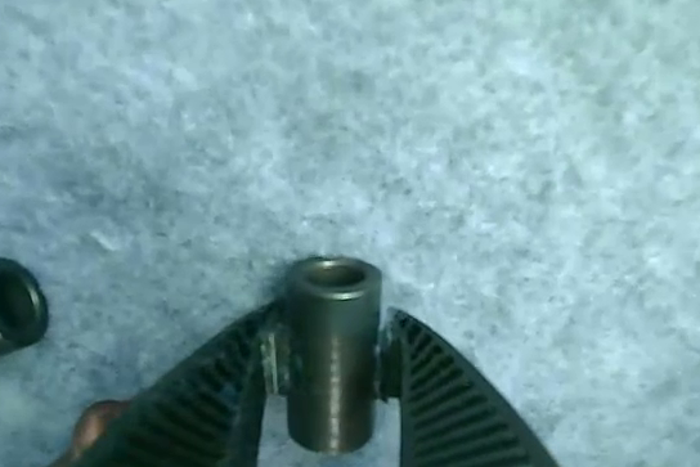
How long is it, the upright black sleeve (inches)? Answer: 1.4 inches.
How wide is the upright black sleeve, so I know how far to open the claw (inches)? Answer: 0.7 inches.
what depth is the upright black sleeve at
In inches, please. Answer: 4.1 inches.
